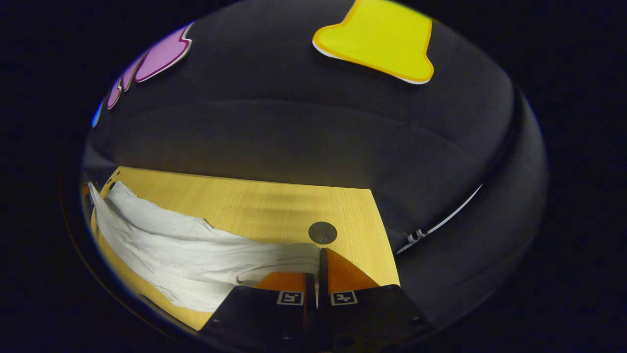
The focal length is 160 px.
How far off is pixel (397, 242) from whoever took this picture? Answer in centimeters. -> 49.1 cm.
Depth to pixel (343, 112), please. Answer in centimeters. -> 19.8 cm.
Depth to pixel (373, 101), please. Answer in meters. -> 0.177 m.
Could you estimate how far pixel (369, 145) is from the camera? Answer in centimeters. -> 25.0 cm.
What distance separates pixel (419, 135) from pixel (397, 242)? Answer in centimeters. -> 46.9 cm.
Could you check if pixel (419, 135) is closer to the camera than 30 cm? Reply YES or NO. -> YES.
